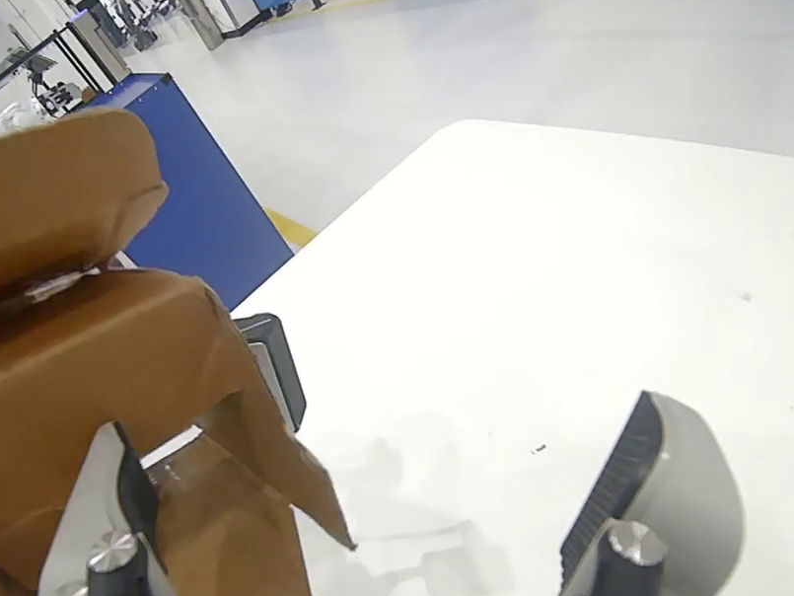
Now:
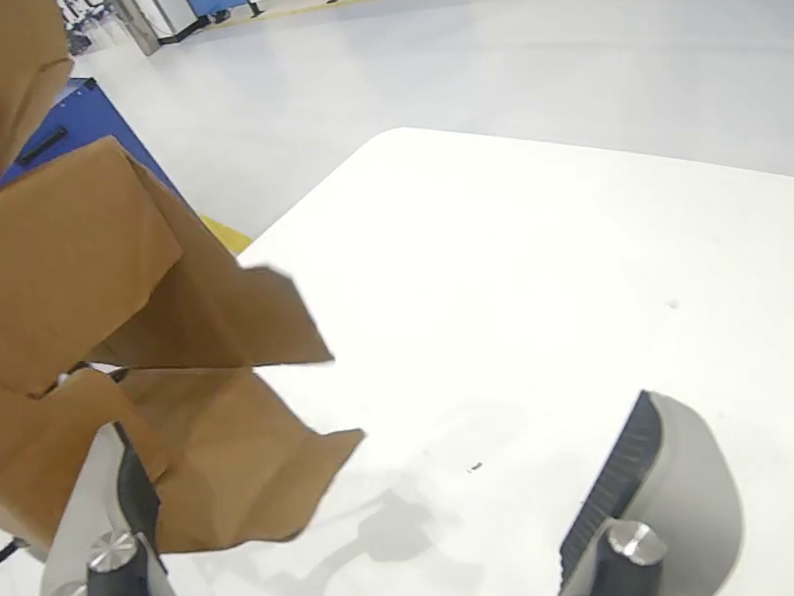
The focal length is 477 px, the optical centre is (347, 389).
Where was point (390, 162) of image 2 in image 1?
[455, 156]
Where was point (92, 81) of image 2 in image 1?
[167, 76]
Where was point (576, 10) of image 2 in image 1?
out of view
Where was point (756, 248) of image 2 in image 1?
out of view
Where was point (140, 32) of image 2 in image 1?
[204, 26]
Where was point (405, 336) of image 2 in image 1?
[468, 328]
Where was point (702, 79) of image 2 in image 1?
[783, 69]
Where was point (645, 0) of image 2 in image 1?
out of view
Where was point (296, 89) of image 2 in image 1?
[355, 81]
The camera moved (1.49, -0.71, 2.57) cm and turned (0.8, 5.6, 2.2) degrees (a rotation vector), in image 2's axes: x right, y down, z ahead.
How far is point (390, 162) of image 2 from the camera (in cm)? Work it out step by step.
Same point in image 1: (455, 156)
Lens distortion: small
Corrected for the turn = (455, 156) rotated by (-0.8, -5.6, -2.2) degrees = (398, 165)
Shift in x = 398 - 390 = 8 px, too small to triangulate
Estimated depth ~ 67.0 cm
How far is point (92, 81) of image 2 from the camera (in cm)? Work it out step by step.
Same point in image 1: (167, 76)
Lens distortion: too large to triangulate
Estimated depth ~ 110.7 cm
